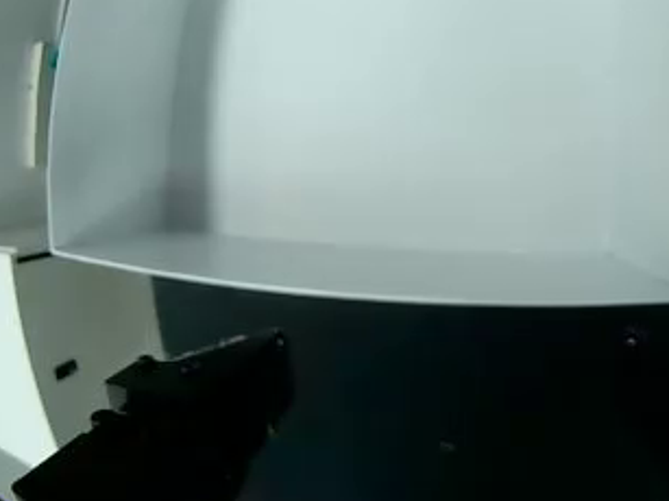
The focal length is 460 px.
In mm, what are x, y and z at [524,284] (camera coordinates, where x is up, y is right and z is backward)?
(-20, 98, -228)

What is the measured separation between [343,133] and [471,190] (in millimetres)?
107

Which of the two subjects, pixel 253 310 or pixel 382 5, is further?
pixel 253 310

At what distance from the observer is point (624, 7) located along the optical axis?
254 mm

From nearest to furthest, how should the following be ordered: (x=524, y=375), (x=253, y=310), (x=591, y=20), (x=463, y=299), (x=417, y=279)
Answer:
(x=463, y=299)
(x=417, y=279)
(x=591, y=20)
(x=524, y=375)
(x=253, y=310)

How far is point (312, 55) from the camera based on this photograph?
13.37 inches

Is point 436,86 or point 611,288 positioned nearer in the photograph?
point 611,288

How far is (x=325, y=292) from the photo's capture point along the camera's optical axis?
217 millimetres

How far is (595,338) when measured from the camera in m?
0.322

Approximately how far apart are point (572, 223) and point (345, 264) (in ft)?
0.573

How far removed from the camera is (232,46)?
0.355m

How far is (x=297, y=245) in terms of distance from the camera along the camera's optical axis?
0.348 metres

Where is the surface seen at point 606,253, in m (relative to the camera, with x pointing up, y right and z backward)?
(-0.008, 0.204, -0.306)

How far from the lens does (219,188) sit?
37.7 centimetres

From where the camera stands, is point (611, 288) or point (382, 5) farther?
point (382, 5)

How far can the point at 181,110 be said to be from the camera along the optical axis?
0.375 metres

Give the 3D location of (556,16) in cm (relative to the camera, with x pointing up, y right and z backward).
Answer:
(17.8, 16.4, -28.8)

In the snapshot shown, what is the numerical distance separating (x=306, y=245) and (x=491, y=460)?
0.243 meters

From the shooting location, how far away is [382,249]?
0.343 meters

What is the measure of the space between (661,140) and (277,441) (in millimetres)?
395

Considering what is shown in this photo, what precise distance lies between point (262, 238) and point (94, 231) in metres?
0.137

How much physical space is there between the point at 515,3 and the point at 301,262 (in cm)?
24.8

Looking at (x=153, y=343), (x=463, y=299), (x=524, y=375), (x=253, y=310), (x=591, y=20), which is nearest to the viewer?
(x=463, y=299)
